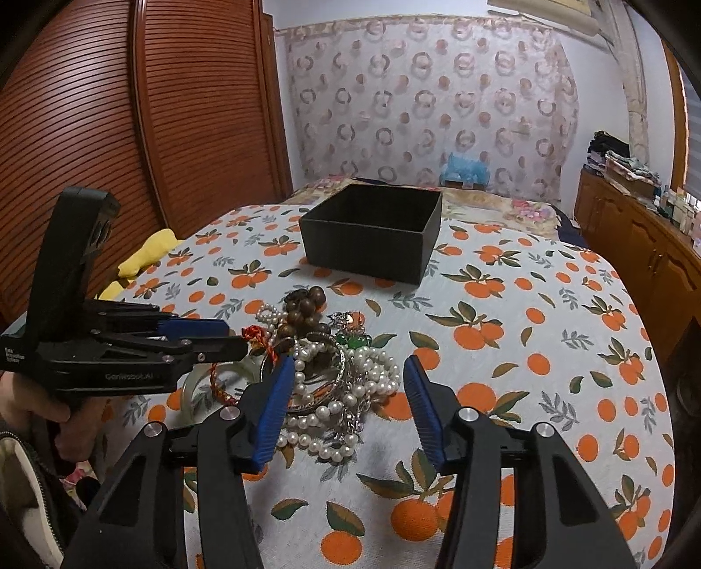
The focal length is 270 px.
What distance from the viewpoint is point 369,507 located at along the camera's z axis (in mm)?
112

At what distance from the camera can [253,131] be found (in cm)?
108.4

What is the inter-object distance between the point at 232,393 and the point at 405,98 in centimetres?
216.7

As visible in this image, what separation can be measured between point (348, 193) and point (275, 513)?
1.157 feet

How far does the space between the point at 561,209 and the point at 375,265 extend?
223.7 centimetres

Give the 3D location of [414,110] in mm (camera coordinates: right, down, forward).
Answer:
(490, -1396, 1641)

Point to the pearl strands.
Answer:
(333, 416)

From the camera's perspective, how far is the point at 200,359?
5.71 inches

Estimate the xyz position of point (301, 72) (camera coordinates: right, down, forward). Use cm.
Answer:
(-40.1, -186.6, 165.8)

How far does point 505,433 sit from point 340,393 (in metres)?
0.102

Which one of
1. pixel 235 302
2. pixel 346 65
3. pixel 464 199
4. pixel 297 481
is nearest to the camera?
pixel 297 481

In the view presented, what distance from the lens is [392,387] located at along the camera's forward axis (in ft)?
0.532

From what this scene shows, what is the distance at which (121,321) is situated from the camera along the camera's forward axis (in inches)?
5.72

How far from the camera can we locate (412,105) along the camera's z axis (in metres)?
1.623

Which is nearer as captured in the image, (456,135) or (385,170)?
(456,135)

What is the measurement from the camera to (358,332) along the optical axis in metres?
0.207

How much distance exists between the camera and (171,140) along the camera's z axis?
2.258 feet

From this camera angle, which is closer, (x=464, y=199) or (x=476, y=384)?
(x=476, y=384)
